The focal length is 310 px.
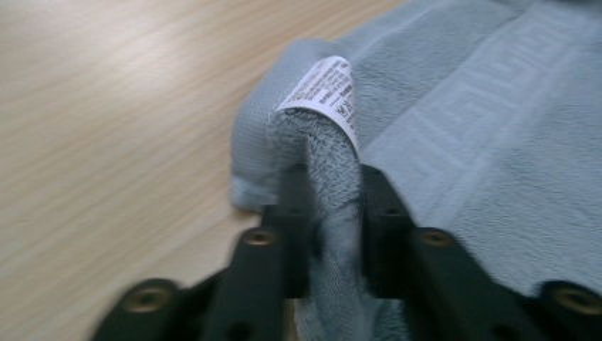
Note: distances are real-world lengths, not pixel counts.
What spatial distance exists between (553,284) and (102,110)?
0.162 meters

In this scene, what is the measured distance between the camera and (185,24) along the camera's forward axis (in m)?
0.170

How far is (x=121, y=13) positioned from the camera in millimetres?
169

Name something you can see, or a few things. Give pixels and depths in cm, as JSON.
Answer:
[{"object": "white label", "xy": [327, 88], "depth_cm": 9.8}]

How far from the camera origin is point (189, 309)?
0.063 metres

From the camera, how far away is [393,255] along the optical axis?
77 millimetres

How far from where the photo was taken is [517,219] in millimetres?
127

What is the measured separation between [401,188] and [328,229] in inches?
1.94

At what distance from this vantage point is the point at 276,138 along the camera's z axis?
0.095m

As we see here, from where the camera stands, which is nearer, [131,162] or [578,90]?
[131,162]

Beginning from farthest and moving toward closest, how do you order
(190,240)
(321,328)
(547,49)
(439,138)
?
(547,49)
(439,138)
(190,240)
(321,328)

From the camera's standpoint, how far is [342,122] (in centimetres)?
9.3

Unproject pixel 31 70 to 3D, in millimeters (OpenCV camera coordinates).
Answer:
(-124, -46, 141)

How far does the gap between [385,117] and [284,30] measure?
79mm

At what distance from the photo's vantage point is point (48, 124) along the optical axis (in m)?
0.127

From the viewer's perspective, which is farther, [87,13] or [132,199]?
[87,13]

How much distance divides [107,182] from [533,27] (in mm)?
261

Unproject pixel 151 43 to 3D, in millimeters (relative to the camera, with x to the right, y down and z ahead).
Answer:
(-78, -66, 159)
